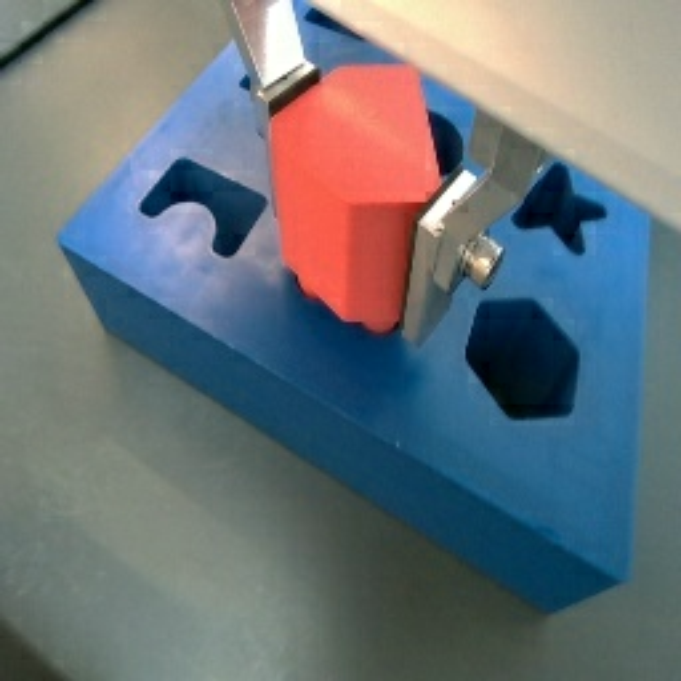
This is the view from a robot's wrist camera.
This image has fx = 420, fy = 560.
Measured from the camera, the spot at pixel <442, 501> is 14.5 centimetres away.
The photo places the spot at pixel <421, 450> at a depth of 13.6 centimetres.
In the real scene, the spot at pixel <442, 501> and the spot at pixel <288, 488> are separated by 6.8 centimetres, point to point.
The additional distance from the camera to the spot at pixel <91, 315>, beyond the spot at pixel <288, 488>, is 3.6 centimetres.
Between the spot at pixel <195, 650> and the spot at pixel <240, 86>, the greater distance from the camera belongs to the spot at pixel <240, 86>.
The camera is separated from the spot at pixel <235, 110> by 21.0 centimetres.
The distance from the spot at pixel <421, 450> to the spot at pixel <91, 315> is 17.9 centimetres.
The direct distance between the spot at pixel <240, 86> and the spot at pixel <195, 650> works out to 20.1 centimetres.
